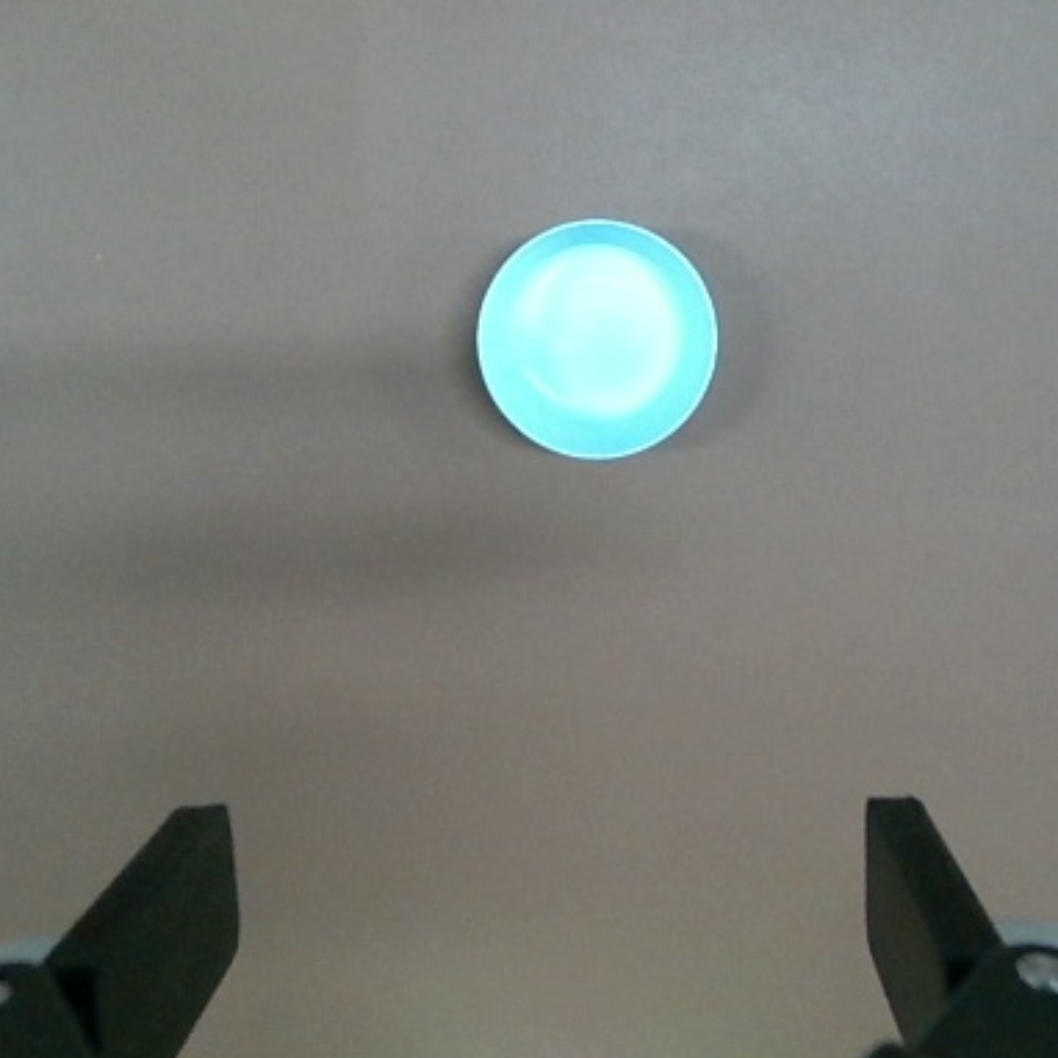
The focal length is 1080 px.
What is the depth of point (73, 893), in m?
0.632
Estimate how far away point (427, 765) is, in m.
0.621
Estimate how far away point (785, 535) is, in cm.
60.0
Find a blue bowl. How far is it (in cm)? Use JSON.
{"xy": [599, 333], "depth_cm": 57.1}
